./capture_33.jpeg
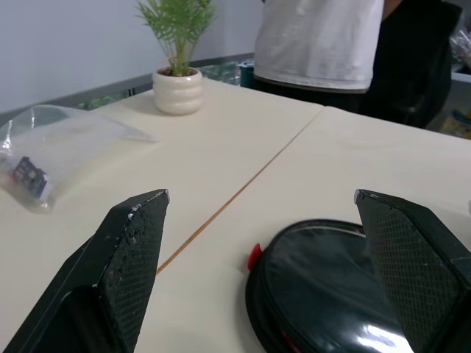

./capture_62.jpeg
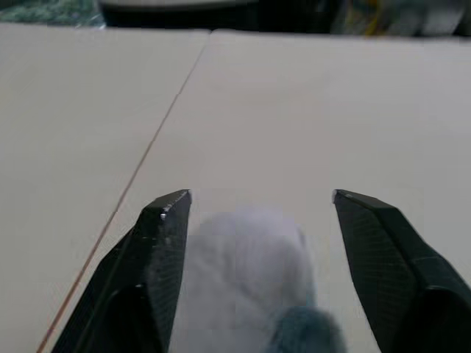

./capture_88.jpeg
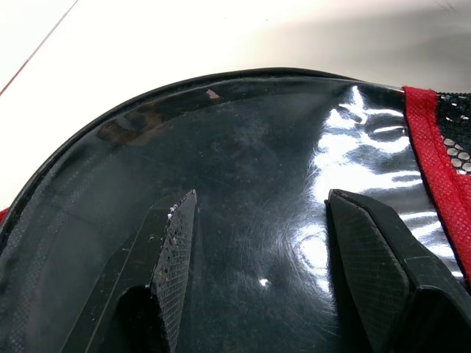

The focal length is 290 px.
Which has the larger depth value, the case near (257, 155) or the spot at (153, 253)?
the case near (257, 155)
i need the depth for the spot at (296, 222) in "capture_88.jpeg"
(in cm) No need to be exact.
~10 cm
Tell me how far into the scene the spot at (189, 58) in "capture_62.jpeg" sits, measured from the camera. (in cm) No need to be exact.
~37 cm
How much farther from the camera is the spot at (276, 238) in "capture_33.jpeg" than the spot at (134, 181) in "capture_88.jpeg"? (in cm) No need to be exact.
16 cm
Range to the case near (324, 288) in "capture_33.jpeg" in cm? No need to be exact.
~25 cm
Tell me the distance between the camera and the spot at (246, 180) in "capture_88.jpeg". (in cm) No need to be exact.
~12 cm
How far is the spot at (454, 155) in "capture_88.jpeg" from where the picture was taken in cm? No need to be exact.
~10 cm
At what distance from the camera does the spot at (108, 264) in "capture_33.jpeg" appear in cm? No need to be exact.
~6 cm
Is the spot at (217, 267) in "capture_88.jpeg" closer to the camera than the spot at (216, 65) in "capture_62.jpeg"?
yep
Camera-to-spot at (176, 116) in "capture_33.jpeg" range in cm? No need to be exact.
~58 cm
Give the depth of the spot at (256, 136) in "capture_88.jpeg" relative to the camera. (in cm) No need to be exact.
~13 cm
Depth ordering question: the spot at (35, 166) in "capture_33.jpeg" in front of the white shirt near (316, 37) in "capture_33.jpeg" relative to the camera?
yep
